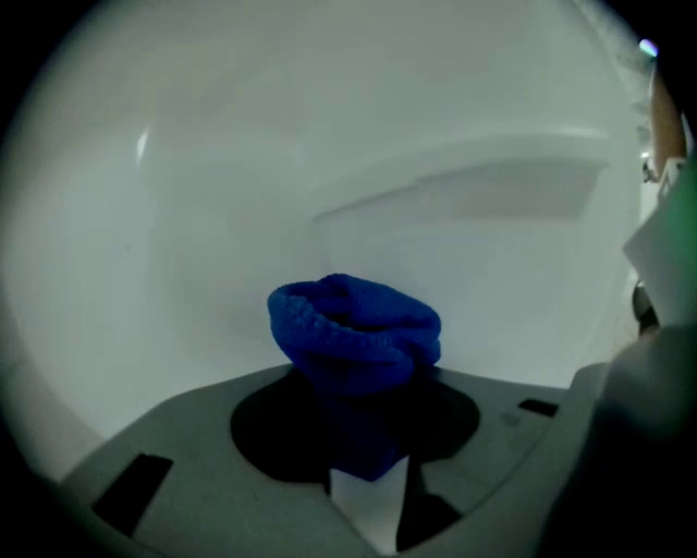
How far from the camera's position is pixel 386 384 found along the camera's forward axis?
0.231ft
